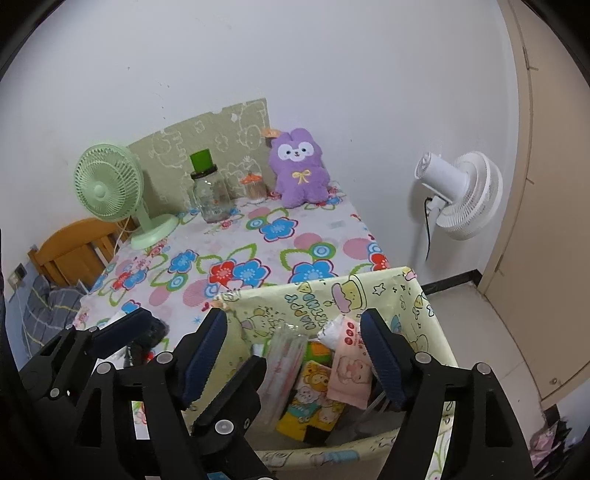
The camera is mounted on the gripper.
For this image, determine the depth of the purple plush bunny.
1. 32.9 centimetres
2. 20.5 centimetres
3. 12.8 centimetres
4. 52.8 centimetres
4. 52.8 centimetres
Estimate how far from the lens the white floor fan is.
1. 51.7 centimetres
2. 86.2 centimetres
1. 51.7 centimetres
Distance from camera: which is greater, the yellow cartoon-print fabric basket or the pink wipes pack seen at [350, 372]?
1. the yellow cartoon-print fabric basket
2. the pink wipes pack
1. the yellow cartoon-print fabric basket
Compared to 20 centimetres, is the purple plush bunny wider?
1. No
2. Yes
1. No
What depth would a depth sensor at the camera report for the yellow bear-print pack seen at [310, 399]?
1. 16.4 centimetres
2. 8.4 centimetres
1. 16.4 centimetres
